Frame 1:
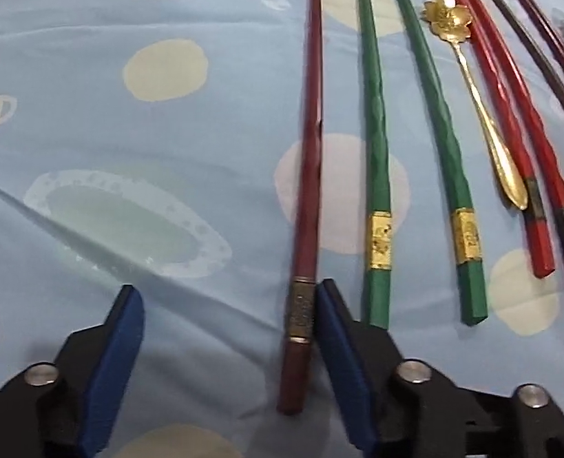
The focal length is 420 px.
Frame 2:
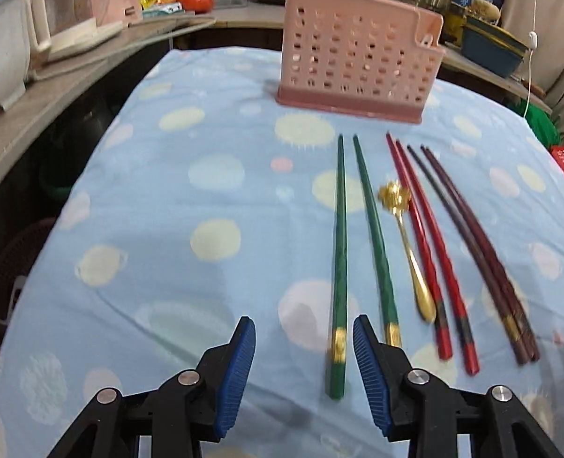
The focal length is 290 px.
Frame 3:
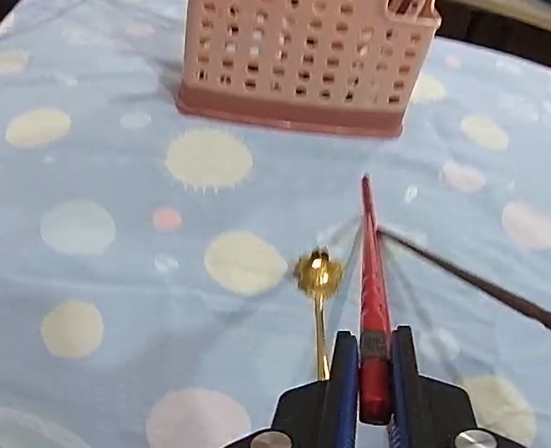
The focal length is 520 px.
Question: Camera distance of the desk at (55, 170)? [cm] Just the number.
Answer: 32.9

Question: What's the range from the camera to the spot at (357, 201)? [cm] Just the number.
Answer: 34.9

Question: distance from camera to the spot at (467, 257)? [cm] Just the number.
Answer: 32.4

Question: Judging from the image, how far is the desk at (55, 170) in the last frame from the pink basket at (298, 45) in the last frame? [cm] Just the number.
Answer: 19.0

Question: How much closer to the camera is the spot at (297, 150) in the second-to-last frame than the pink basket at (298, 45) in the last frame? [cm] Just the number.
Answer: 8.8

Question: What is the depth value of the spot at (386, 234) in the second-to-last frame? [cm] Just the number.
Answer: 20.4

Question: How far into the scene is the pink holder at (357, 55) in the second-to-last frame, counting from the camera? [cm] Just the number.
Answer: 26.0

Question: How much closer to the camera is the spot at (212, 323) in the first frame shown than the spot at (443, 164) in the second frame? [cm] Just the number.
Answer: 14.6

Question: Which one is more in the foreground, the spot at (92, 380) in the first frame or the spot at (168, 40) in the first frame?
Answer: spot at (92, 380) in the first frame

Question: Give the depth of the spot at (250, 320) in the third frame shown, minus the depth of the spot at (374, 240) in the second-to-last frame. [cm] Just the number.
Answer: 7.4

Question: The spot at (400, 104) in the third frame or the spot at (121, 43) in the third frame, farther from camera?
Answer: spot at (121, 43) in the third frame

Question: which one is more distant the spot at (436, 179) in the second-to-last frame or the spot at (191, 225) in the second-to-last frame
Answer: spot at (436, 179) in the second-to-last frame

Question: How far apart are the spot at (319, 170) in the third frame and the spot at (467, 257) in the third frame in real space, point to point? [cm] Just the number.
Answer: 12.0

